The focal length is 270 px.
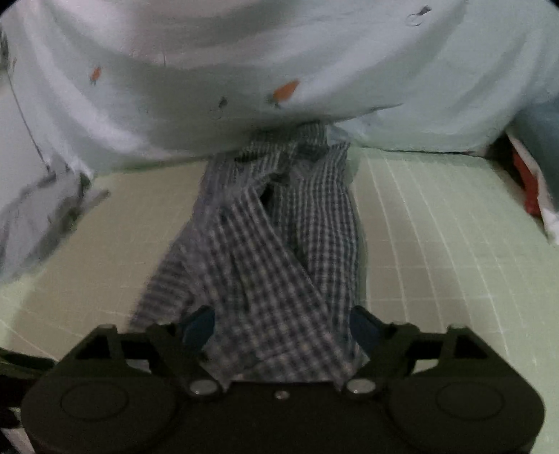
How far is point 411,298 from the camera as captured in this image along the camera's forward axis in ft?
0.826

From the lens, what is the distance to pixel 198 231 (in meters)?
0.345

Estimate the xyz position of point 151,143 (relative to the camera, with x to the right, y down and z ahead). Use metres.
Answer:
(-0.311, -0.206, 0.583)

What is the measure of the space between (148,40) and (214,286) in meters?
0.476

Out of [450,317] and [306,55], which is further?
[306,55]

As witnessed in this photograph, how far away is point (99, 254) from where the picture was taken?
377 millimetres

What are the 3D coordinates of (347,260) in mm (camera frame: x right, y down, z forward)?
(74, 37, 287)

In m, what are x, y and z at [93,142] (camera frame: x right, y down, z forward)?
(-0.508, -0.238, 0.580)

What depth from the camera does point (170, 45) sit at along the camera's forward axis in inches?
15.30

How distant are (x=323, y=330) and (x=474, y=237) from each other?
262 mm

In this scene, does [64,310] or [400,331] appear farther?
[64,310]

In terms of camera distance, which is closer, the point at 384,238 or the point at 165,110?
the point at 384,238

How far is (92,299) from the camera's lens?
30.3 cm

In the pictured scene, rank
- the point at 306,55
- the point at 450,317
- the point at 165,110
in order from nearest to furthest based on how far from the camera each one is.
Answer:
the point at 450,317 < the point at 306,55 < the point at 165,110

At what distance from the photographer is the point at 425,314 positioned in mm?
233

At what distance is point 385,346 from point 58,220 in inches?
25.29

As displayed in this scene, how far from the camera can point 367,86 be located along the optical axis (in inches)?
17.09

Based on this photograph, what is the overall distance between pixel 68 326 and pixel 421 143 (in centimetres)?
72.3

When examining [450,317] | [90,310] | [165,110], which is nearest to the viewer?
[450,317]

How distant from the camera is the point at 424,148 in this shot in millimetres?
518

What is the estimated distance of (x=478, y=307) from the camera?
22.6 cm

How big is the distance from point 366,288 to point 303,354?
0.331 ft

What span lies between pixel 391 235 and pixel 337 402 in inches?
12.39
